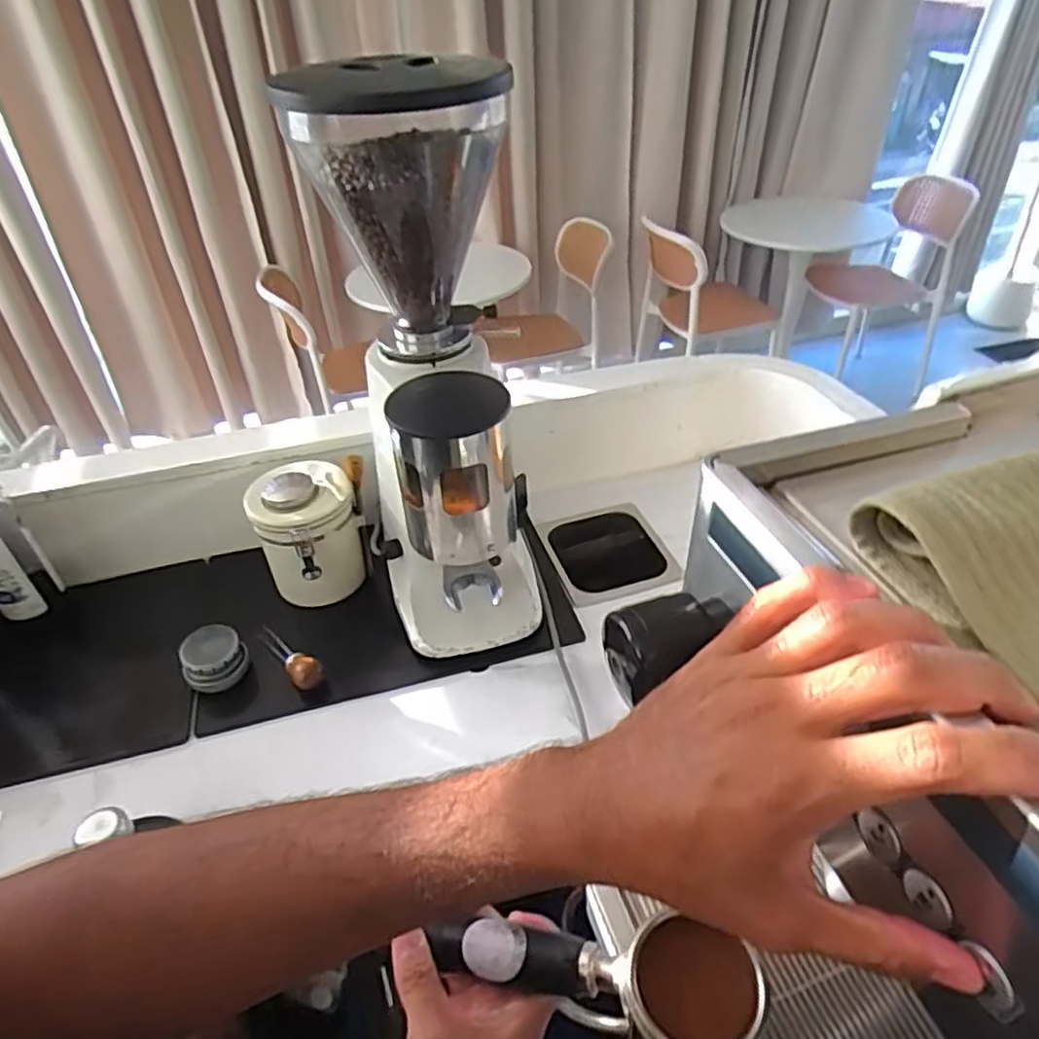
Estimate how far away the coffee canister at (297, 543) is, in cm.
87.8
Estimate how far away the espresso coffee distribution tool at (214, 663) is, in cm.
80.1
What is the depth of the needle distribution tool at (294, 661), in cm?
81.5
